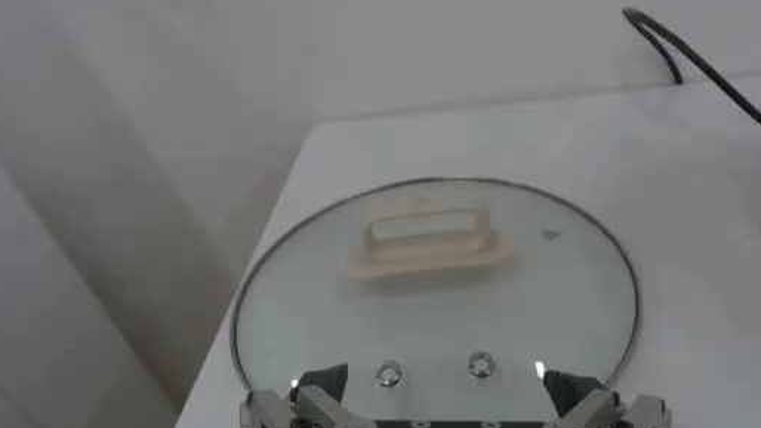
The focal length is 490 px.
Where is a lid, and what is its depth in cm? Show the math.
Location: (453, 285)
Opposite edges: (237, 299), (637, 299)
Span in the image = 637 − 237 = 400 px
True span ≈ 27.8 cm
Distance = focal length × true span / span in the image = 490 × 27.8 / 400 = 34.1 cm
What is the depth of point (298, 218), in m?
0.436
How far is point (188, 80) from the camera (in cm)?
57.1
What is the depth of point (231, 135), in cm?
61.4
